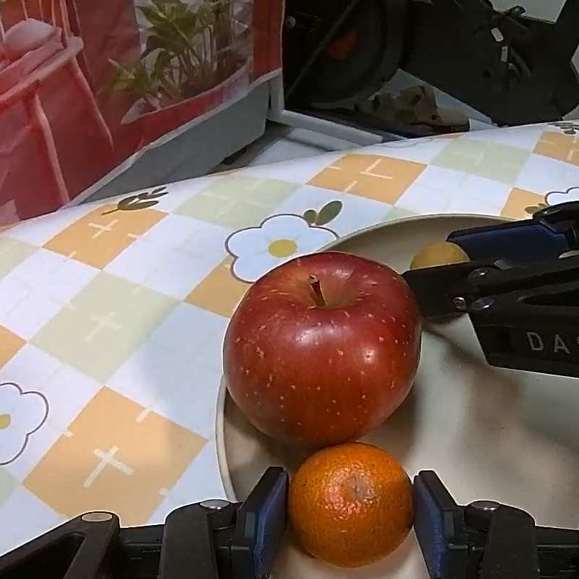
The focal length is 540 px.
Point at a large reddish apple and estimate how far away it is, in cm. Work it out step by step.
Position in the image: (324, 337)
Edges: (224, 348), (419, 348)
Size in pixels = 419 - 224 = 195 px
True size ~ 5.8 cm
Depth = focal length * true size / size in pixels = 540 * 5.8 / 195 = 16.1 cm
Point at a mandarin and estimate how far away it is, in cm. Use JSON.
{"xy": [352, 496], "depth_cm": 14.0}
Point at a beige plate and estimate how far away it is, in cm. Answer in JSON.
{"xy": [556, 447], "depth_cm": 18.9}
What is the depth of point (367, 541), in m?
0.139
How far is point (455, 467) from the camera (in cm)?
18.5
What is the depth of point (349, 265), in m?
0.166
